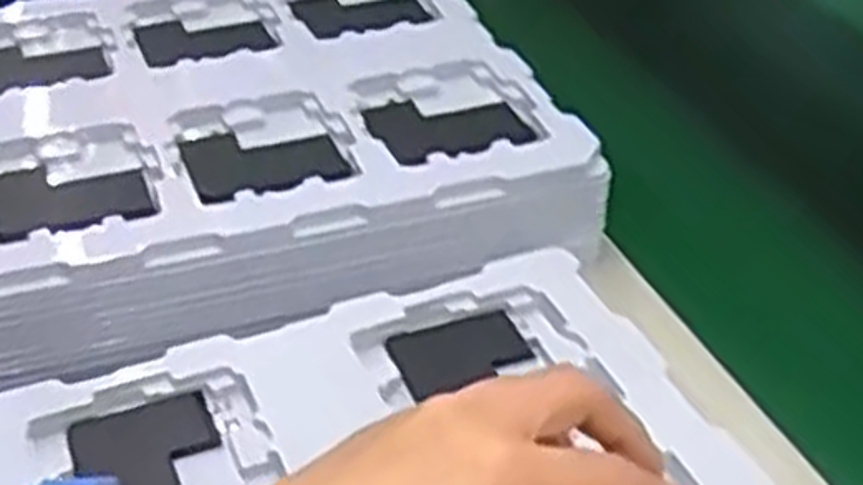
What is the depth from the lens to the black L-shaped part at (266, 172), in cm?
60.0
